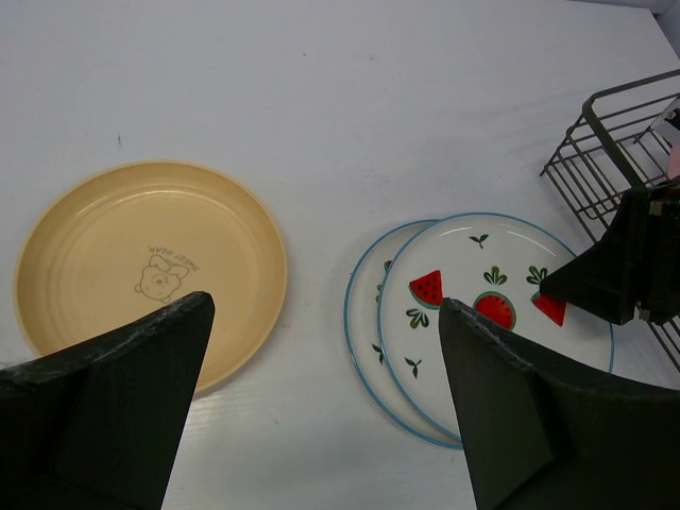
**Question:** Say how far the tool tip is from the white plate located at 364,284.
**Answer:** 0.219 meters

**Question:** Say how far the tool tip is from the dish rack located at 610,153.
**Answer:** 0.355 meters

**Question:** Say how far the tool tip is from the yellow plate located at 150,233.
**Answer:** 0.255 meters

**Question:** Say how far the tool tip is from the fruit-marked plate located at 487,260.
**Answer:** 0.287 meters

